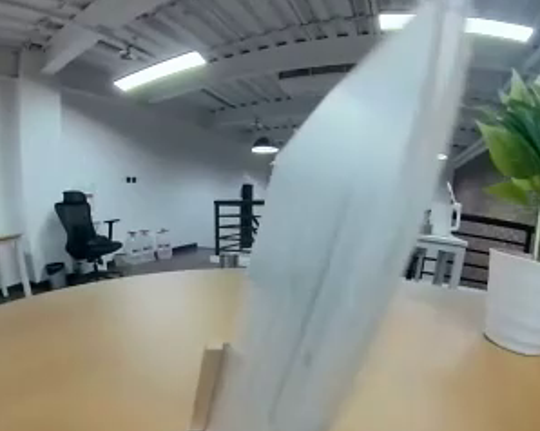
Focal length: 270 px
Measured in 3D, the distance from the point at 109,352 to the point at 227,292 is 0.22 m.
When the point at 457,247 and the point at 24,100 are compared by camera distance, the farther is the point at 24,100.
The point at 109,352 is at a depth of 0.20 m.
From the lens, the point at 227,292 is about 0.40 m away.
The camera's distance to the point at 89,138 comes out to 3.97 m.
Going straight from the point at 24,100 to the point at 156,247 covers 3.28 m.
